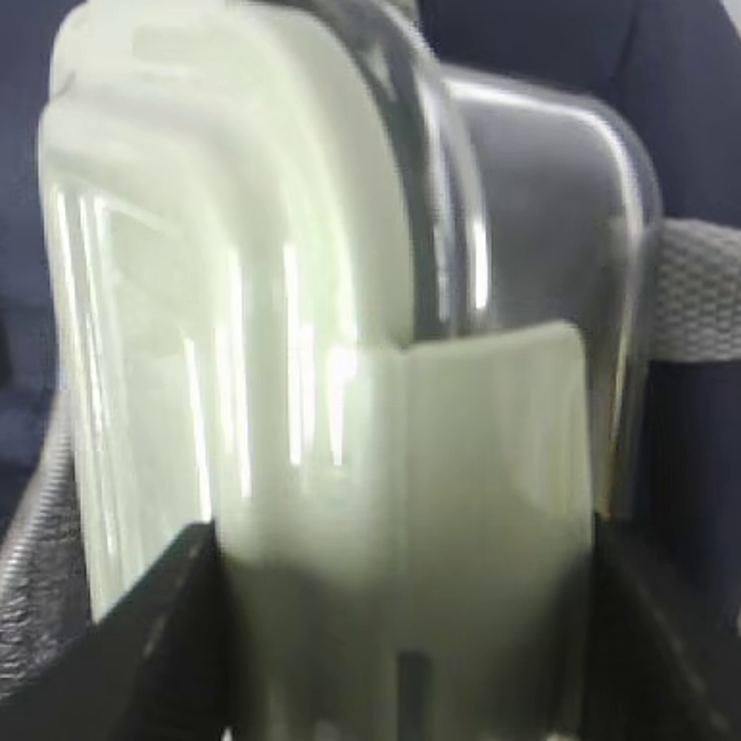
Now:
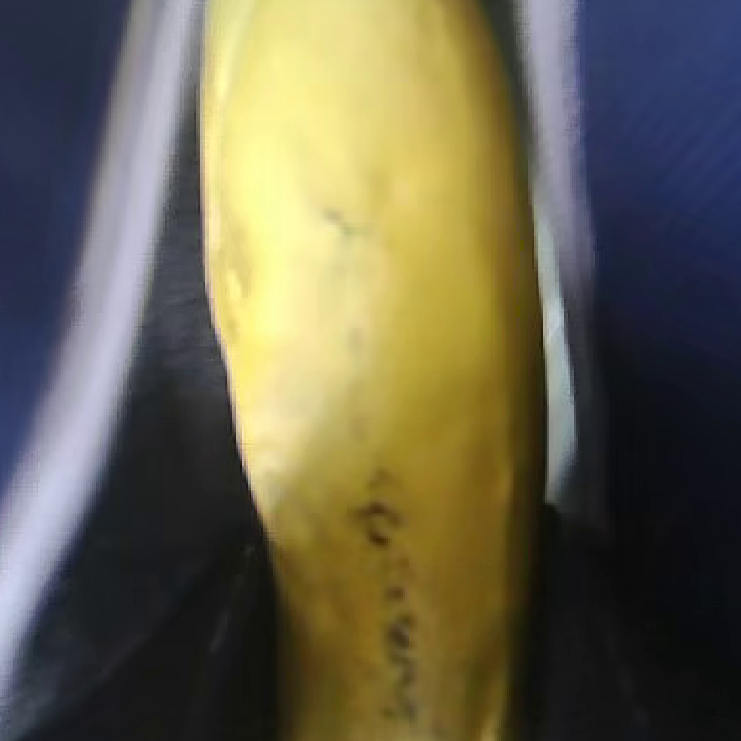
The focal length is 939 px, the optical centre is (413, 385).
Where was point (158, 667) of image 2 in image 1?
on the gripper
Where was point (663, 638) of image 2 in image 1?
on the gripper
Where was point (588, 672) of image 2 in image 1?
on the gripper
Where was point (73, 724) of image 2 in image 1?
on the gripper
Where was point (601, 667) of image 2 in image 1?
on the gripper
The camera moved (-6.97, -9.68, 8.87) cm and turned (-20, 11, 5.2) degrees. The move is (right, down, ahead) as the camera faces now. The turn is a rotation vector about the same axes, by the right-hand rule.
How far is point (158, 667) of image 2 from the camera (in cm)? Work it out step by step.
Match in image 1: it moves with the camera, so can't triangulate
Depth ≈ 8.3 cm
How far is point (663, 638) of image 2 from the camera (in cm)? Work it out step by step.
Match in image 1: it moves with the camera, so can't triangulate
Depth ≈ 8.8 cm
